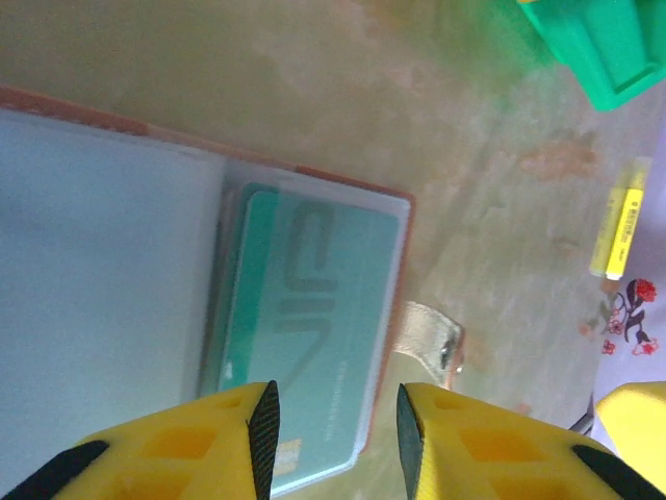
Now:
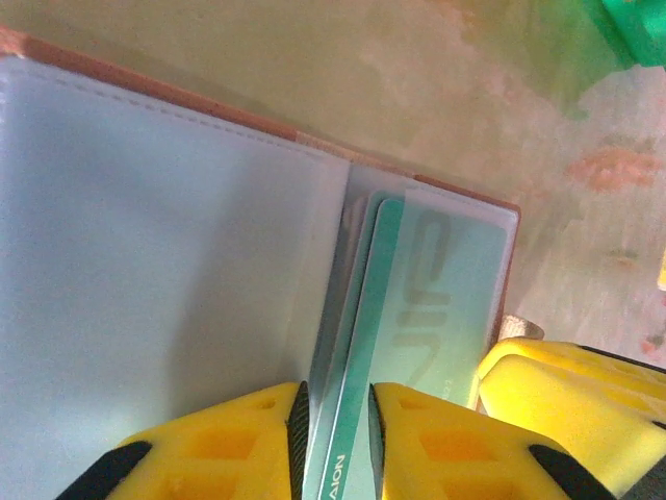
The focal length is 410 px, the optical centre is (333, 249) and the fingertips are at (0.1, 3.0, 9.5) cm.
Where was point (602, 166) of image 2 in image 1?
[524, 157]
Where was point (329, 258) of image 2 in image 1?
[211, 256]
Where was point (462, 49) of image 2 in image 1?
[365, 42]
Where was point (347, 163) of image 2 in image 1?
[223, 158]
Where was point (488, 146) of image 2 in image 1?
[396, 136]
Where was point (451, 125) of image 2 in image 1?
[354, 115]
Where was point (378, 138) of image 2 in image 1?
[273, 127]
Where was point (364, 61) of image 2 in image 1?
[255, 52]
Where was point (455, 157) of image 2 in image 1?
[359, 147]
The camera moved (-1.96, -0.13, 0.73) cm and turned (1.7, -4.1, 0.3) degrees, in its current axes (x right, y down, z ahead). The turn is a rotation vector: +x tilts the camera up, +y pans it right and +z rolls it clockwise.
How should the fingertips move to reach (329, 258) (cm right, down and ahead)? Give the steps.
Match in image 1: (211, 256)
Lens distortion: small
Without the rotation = (211, 256) rotated by (-1.7, 4.1, -0.3) degrees = (242, 268)
Shift in x = 242 - 329 = -87 px
Pixels from centre = 242 - 333 = -91 px
Depth = (focal length · move right - pixels from centre · move ahead) / shift = (410 · (-1.96) - (-91) · 0.73) / (-87) = (-803.6 - (-66.43)) / (-87) = -737.17 / (-87) = 8.5 cm
Right of the camera = (x - centre x) · depth / focal length = (329 - 333) · 8.5 / 410 = -0.1 cm
Down from the camera = (y - centre y) · depth / focal length = (258 - 249) · 8.5 / 410 = 0.2 cm
Offset = (right, down, depth) - fingertips = (-0.1, 0.2, 8.5) - (0.1, 3.0, 9.5) = (-0.2, -2.8, -1.0) cm
Between the fingers? no
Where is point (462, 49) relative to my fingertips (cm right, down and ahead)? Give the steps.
Match in image 1: (365, 42)
Lens distortion: small
Without the rotation = (365, 42) rotated by (-1.7, 4.1, -0.3) degrees = (393, 55)
Shift in x = 393 - 462 = -69 px
Pixels from centre = 393 - 333 = 60 px
Depth = (focal length · move right - pixels from centre · move ahead) / shift = (410 · (-1.96) - 60 · 0.73) / (-69) = (-803.6 - 43.8) / (-69) = -847.4 / (-69) = 12.3 cm
Right of the camera = (x - centre x) · depth / focal length = (462 - 333) · 12.3 / 410 = 3.9 cm
Down from the camera = (y - centre y) · depth / focal length = (49 - 249) · 12.3 / 410 = -6.0 cm
Offset = (right, down, depth) - fingertips = (3.9, -6.0, 12.3) - (0.1, 3.0, 9.5) = (3.8, -9.0, 2.8) cm
Between the fingers? no
